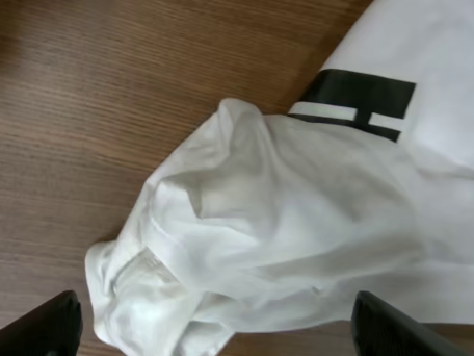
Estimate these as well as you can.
### The cloth at (296, 212) on the left side of the tool? (yes/no)
no

### Along the gripper's pointing direction, would the cloth at (296, 212) lie beyond a 21 cm advance? (yes/no)
no

